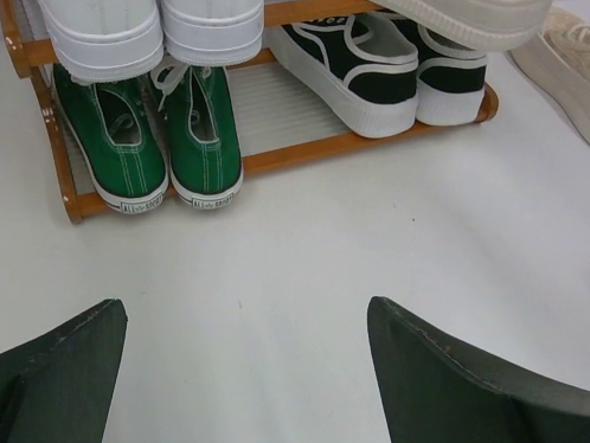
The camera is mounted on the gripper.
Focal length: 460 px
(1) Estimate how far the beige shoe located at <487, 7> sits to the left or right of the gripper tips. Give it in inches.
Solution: Right: 7.5 in
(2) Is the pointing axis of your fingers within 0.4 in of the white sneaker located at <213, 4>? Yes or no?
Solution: No
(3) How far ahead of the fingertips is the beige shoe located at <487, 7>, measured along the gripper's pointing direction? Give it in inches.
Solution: 11.9 in
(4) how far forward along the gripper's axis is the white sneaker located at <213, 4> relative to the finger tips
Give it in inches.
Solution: 9.2 in
